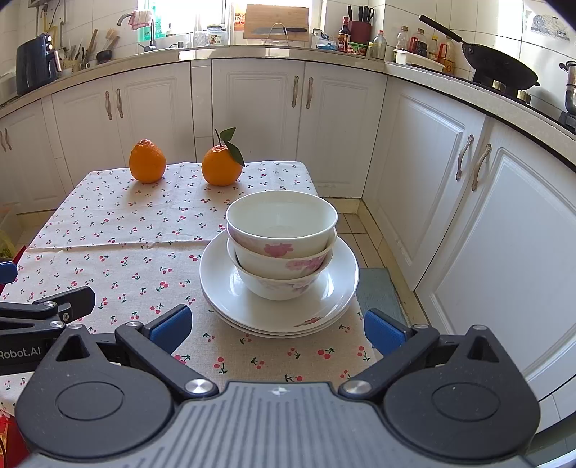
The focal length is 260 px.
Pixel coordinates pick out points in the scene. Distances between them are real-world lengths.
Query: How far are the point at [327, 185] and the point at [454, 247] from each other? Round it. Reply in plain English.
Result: ~76 centimetres
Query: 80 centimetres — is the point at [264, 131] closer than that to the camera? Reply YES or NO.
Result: NO.
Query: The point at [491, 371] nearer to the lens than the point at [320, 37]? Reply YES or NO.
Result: YES.
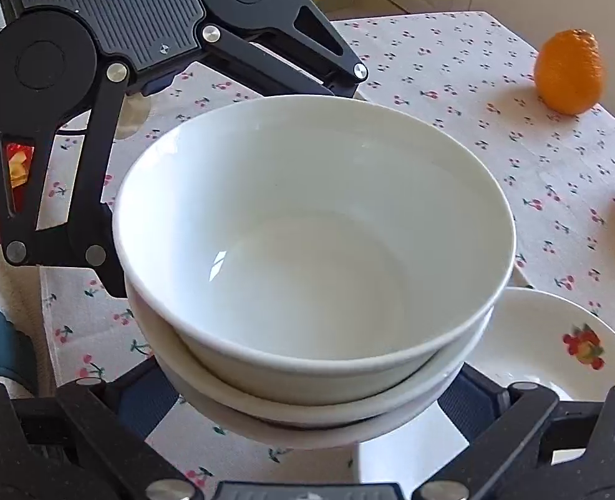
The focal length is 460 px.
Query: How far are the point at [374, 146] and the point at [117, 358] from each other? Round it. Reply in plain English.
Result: ~19 centimetres
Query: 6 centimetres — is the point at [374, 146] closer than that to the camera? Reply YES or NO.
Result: NO.
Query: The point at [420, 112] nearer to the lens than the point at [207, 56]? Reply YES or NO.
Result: NO.
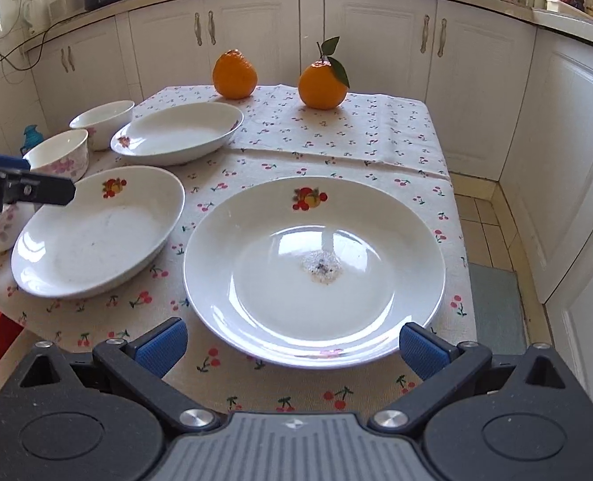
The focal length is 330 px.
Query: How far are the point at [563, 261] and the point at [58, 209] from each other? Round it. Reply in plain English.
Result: ~101 centimetres
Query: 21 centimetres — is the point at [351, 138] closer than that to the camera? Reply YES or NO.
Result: NO.
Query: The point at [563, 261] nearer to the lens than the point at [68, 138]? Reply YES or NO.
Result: NO.
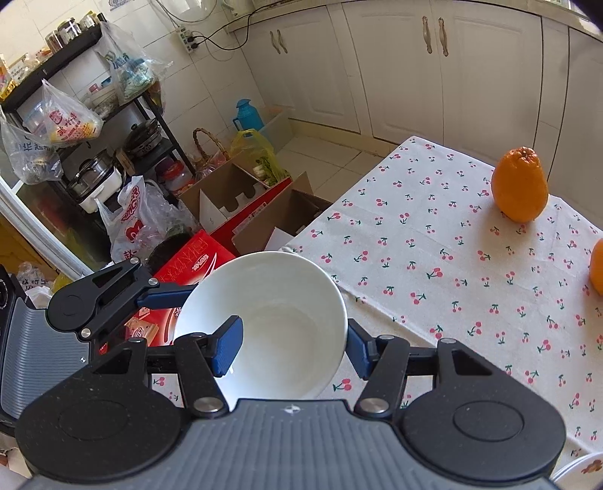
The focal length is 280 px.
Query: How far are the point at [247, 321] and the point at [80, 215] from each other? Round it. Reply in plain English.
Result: ~133 centimetres
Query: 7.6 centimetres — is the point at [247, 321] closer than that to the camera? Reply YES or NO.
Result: NO.
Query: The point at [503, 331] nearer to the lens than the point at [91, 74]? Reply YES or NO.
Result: YES.
